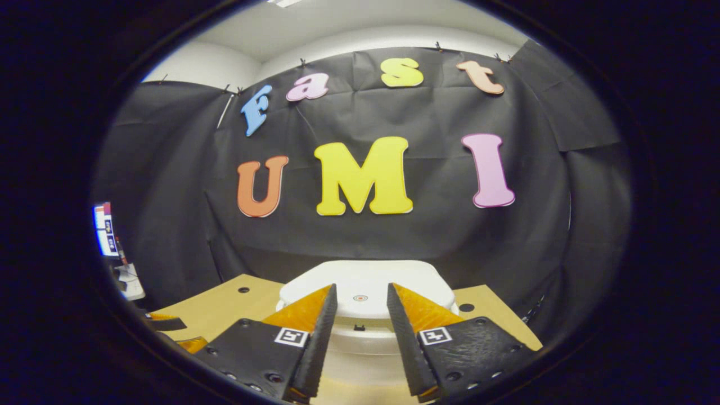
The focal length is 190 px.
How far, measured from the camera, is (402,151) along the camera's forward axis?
580 millimetres

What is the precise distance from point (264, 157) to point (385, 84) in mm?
651

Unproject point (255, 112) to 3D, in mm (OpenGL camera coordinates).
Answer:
(-590, 602, -729)

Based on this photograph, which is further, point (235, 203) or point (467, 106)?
point (235, 203)

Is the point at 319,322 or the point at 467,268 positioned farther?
the point at 467,268

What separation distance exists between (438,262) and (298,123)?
0.847m

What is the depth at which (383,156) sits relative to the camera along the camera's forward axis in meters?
0.594

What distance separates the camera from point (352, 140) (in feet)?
2.027

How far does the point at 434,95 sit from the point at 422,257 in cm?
70.7

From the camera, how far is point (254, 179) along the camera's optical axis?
71.6 cm

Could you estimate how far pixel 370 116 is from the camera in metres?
0.607

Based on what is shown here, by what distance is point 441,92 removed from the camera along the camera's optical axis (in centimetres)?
53.4

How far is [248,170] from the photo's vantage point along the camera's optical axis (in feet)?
2.367

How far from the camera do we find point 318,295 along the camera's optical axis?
0.414 feet

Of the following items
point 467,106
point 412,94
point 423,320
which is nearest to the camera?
point 423,320

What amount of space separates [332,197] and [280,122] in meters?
0.496

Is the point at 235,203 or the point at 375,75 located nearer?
the point at 375,75

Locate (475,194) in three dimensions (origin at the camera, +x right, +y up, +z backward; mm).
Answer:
(373, 55, -511)

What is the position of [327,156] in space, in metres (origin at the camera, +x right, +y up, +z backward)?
(-0.128, 0.224, -0.640)

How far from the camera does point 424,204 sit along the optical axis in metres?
0.569

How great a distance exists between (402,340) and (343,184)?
59.1 cm

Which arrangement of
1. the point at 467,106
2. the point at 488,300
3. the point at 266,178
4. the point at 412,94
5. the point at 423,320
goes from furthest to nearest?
the point at 266,178
the point at 412,94
the point at 467,106
the point at 488,300
the point at 423,320

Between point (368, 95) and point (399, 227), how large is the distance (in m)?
0.607
